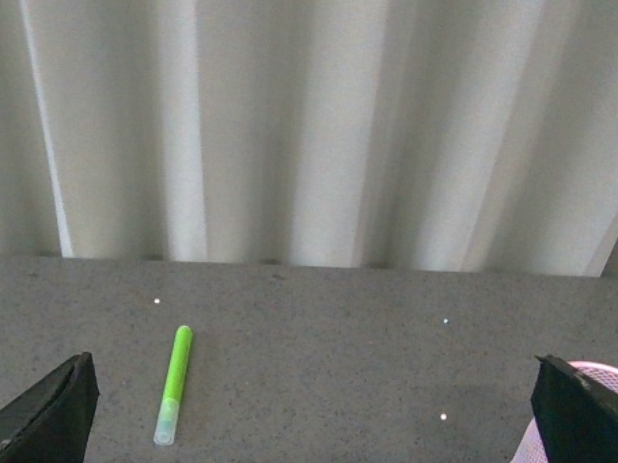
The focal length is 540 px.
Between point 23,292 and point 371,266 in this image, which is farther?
point 371,266

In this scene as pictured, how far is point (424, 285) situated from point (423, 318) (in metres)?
0.066

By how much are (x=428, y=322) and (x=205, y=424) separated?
268mm

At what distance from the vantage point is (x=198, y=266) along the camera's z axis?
24.94 inches

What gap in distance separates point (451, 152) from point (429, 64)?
97 mm

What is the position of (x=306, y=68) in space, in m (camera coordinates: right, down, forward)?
(-0.004, -0.163, 0.556)

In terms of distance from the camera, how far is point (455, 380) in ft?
1.668

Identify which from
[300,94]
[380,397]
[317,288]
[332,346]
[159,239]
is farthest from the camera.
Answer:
[159,239]

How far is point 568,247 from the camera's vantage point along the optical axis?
0.690 metres

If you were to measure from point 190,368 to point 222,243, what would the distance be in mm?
193

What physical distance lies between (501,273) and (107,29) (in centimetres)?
52.8

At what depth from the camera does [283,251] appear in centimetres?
67.7

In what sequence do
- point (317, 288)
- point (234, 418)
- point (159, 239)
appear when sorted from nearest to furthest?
1. point (234, 418)
2. point (317, 288)
3. point (159, 239)

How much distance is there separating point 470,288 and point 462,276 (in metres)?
0.026

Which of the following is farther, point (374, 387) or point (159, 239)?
point (159, 239)

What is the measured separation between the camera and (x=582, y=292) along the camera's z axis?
26.16 inches

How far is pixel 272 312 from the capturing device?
1.868ft

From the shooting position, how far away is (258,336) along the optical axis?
53.3cm

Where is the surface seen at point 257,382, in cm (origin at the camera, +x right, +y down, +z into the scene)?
(-4.6, 13.5, 47.8)

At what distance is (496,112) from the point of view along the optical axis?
0.571 m

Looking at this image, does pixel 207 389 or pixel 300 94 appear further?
pixel 300 94

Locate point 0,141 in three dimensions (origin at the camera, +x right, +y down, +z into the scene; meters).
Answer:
(-0.343, -0.100, 0.579)

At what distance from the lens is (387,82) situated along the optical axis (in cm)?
56.4
